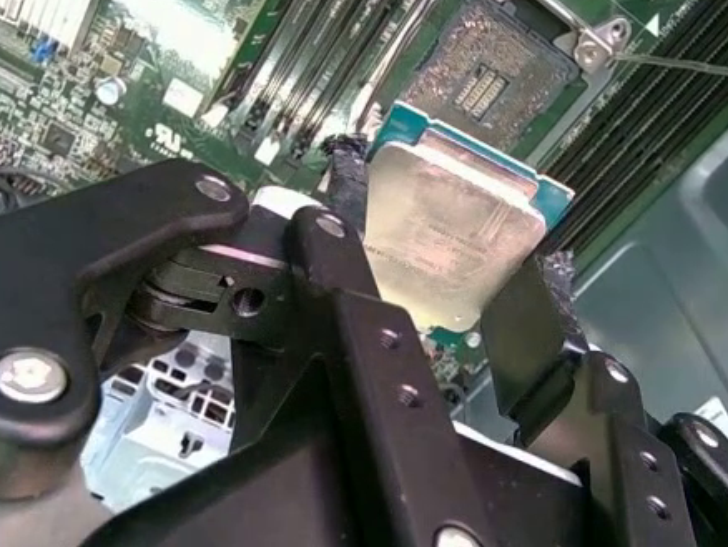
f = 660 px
Q1. Can the camera see the cpu right now? True or false?
A1. True

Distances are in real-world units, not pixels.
Q2. Measure how far the spot at pixel 476,158 and the spot at pixel 569,300 are from each other.
A2. Roughly 36 mm

Q3. I want to know how far the spot at pixel 602,331 is from the camera.
A3. Roughly 268 mm

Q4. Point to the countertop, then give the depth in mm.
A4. I don't see the countertop anywhere in the frame.

